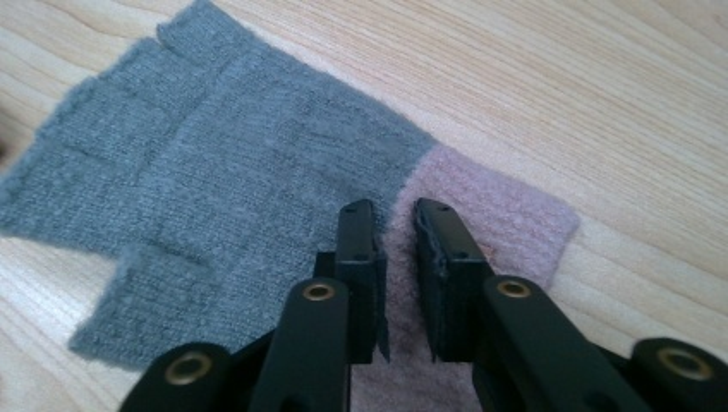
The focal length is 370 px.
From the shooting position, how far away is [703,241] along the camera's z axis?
0.124 metres

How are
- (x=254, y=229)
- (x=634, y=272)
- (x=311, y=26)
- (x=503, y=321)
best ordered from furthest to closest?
1. (x=311, y=26)
2. (x=634, y=272)
3. (x=254, y=229)
4. (x=503, y=321)

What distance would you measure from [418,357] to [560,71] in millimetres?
117

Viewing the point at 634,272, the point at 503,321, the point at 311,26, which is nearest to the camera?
the point at 503,321

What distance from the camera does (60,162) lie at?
116mm

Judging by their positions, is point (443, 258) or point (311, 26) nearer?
point (443, 258)

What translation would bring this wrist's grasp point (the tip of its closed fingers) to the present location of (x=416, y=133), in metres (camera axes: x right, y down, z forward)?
(0.010, -0.032, 0.018)

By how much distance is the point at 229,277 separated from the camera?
10.8 cm

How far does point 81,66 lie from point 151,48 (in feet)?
0.083

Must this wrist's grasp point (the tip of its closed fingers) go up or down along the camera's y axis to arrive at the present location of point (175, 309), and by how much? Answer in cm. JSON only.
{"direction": "down", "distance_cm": 1.9}

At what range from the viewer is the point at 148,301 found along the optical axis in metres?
0.096

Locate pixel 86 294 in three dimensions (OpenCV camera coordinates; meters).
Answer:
(-0.082, 0.026, 0.110)

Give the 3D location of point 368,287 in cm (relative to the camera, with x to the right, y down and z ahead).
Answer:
(0.1, 1.6, 7.3)

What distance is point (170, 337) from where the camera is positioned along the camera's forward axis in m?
0.089

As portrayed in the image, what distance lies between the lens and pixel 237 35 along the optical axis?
141 millimetres

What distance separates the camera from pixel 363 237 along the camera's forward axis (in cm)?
8.1

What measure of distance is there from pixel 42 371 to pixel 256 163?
0.083 m

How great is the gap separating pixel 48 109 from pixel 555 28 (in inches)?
7.47

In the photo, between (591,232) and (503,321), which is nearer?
(503,321)

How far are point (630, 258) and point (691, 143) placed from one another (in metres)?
0.053

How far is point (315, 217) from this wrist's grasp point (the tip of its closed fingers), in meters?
0.026

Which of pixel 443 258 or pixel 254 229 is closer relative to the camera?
pixel 443 258

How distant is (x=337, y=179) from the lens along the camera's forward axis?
104 millimetres

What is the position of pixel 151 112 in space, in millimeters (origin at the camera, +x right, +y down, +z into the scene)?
(-62, -27, 108)

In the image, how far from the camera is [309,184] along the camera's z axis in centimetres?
10.7

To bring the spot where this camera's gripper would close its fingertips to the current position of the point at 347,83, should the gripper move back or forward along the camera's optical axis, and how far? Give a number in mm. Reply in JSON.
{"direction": "forward", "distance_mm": 23}

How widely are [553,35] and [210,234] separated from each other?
14.5 centimetres
